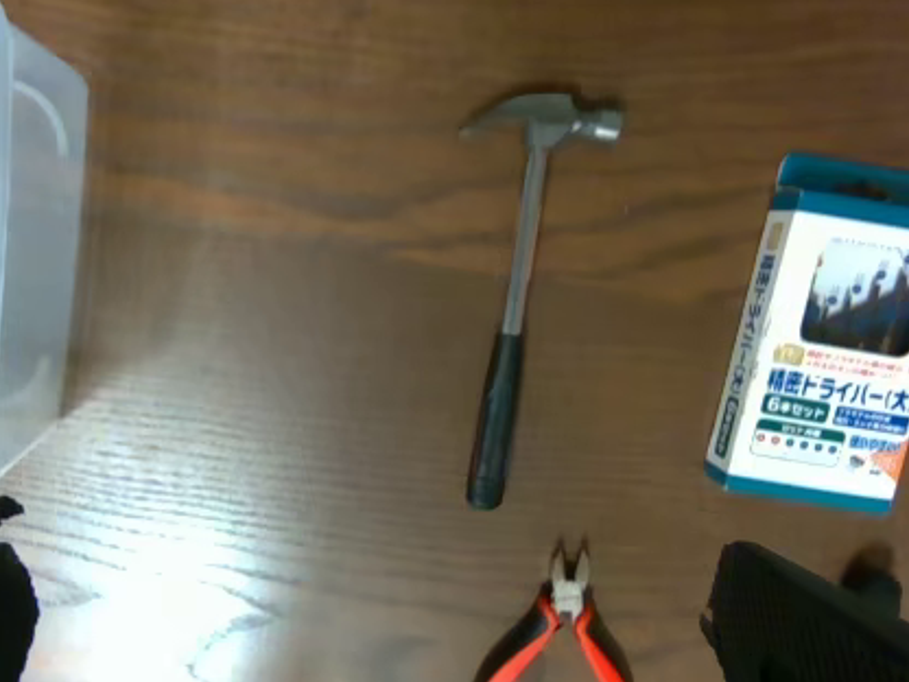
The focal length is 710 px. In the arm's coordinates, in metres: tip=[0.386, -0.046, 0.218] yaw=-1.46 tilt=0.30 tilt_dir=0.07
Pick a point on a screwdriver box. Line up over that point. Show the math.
Screwdriver box: at (864, 239)
Spot straight below the gripper: (360, 355)
Offset right in the picture ≈ 0.207 m
Offset up in the picture ≈ 0.053 m
Picture right, in the arm's axes = (cos(yaw), sin(yaw)) = (cos(-1.46), sin(-1.46)) = (0.111, -0.994)
Picture up, in the arm's axes = (-sin(yaw), cos(yaw)) = (0.994, 0.111)
Move = offset right × picture right + offset up × picture up = 0.207 × (0.111, -0.994) + 0.053 × (0.994, 0.111) = (0.076, -0.200) m
New position = tip + move = (0.386, -0.046) + (0.076, -0.200) = (0.462, -0.246) m
Distance to move = √(0.076² + (-0.200)²) = 0.214 m
Lined up before the move (within 0.02 m)? 0.214 ≥ 0.02, so no
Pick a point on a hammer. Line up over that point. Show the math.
Hammer: at (558, 119)
Spot straight below the gripper: (360, 355)
Offset right in the picture ≈ 0.081 m
Offset up in the picture ≈ 0.102 m
Picture right, in the arm's axes = (cos(yaw), sin(yaw)) = (cos(-1.46), sin(-1.46)) = (0.111, -0.994)
Picture up, in the arm's axes = (-sin(yaw), cos(yaw)) = (0.994, 0.111)
Move = offset right × picture right + offset up × picture up = 0.081 × (0.111, -0.994) + 0.102 × (0.994, 0.111) = (0.110, -0.069) m
New position = tip + move = (0.386, -0.046) + (0.110, -0.069) = (0.496, -0.115) m
Distance to move = √(0.110² + (-0.069)²) = 0.130 m
Lined up before the move (within 0.02 m)? 0.130 ≥ 0.02, so no
